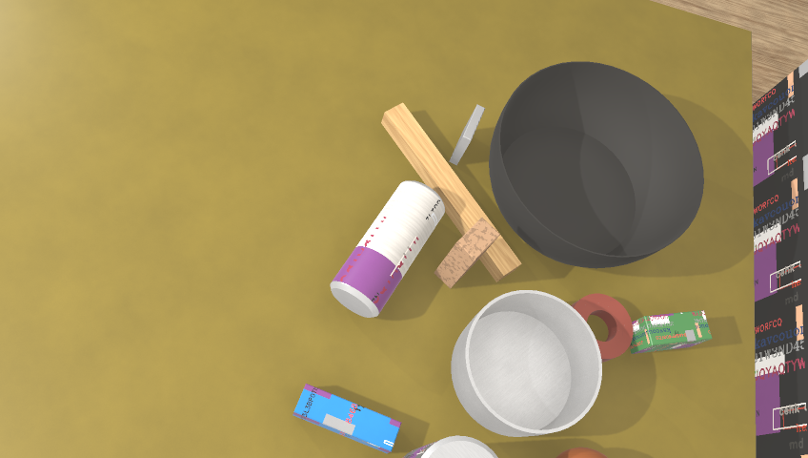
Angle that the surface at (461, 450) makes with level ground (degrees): 0
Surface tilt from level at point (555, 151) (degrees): 0
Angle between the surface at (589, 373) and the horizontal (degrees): 88
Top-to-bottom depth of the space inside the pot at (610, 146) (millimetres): 87
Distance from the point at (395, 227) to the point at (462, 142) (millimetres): 123
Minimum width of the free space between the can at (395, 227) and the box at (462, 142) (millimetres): 65
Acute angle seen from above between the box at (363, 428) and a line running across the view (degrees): 20
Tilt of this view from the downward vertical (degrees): 24
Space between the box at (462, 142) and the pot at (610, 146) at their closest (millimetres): 17
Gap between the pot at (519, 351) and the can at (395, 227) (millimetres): 76
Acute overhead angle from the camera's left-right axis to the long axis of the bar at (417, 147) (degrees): 55
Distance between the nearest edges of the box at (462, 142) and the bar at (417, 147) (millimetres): 14
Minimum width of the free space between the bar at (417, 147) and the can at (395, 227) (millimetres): 13
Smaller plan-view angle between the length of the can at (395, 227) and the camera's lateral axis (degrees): 59
